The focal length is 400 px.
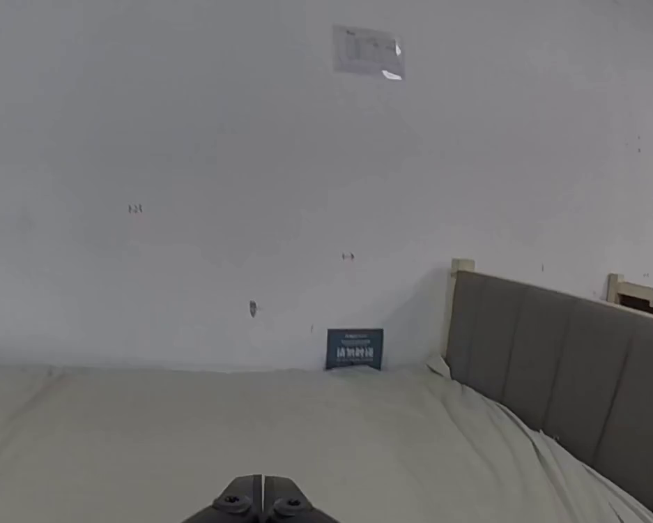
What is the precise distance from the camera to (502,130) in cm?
125.7

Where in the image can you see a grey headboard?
[642,395]

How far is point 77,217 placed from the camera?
38.35 inches

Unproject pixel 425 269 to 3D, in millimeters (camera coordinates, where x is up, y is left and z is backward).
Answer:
(-20, -309, -1220)

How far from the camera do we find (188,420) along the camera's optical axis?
0.72 metres

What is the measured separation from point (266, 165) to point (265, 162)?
10 millimetres

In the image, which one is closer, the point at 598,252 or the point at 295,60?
the point at 295,60

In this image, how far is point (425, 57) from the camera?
1179mm

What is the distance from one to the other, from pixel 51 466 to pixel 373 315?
3.083 ft

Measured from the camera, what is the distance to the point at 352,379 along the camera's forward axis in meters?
1.04

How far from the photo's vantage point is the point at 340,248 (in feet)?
3.79

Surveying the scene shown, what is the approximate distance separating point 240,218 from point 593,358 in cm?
90.9

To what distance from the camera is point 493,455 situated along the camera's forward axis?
623mm

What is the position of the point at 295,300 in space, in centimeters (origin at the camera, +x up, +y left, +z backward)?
(-11.3, 9.0, -113.4)

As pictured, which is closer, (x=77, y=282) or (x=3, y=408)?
(x=3, y=408)

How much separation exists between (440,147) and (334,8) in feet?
1.79

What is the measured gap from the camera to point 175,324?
41.64 inches

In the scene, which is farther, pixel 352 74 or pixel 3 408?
pixel 352 74
